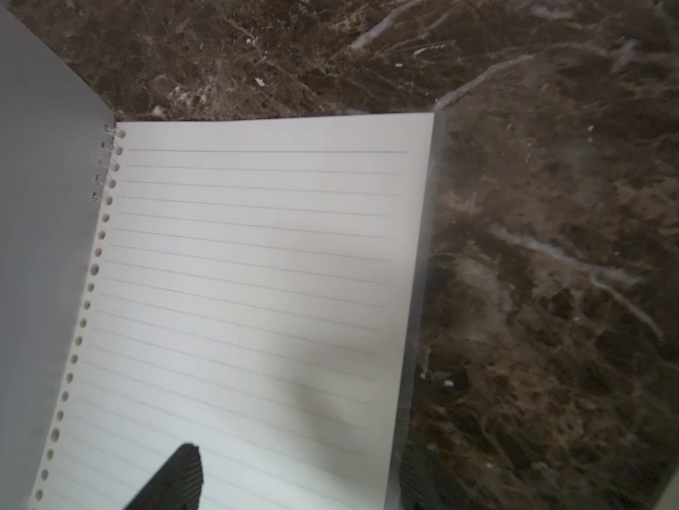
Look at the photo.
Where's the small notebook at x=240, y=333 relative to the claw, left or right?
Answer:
Going by the photo, left.
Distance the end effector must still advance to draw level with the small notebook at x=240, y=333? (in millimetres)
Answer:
The small notebook at x=240, y=333: 59 millimetres.
